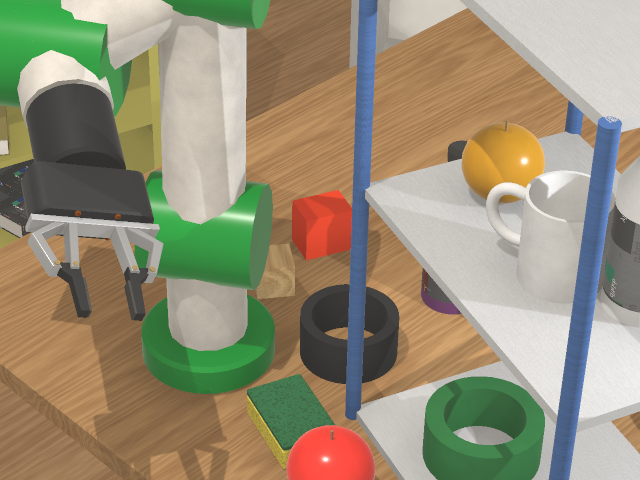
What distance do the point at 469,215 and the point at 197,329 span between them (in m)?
0.334

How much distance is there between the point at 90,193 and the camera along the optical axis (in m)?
1.345

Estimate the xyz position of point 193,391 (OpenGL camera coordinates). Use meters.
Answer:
(-0.123, -0.148, -1.623)

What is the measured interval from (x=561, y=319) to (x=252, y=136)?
76.7 centimetres

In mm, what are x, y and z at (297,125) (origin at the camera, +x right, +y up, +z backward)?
(-27, 139, -2017)

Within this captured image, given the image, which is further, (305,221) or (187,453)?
(305,221)

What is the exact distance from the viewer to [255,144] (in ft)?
6.503

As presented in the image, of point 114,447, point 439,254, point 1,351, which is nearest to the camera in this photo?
point 439,254

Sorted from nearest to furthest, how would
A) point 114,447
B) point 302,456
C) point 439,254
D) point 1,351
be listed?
point 439,254, point 302,456, point 114,447, point 1,351

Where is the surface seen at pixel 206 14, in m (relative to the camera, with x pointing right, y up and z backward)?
(-0.096, 0.191, -1.412)

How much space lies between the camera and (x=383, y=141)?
6.534 ft

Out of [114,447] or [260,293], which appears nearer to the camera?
[114,447]

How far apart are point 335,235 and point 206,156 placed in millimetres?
332

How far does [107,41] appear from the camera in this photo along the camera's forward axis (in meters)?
1.422

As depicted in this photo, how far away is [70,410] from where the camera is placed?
5.272ft

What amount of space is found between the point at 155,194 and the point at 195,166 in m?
0.067

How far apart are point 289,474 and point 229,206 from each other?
0.253 m

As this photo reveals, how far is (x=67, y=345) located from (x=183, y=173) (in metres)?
0.274

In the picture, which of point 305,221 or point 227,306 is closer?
point 227,306

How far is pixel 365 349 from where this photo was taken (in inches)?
63.75

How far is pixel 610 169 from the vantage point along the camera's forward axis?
3.483ft

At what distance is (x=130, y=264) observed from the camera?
1.327 meters

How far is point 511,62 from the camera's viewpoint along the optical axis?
7.033ft
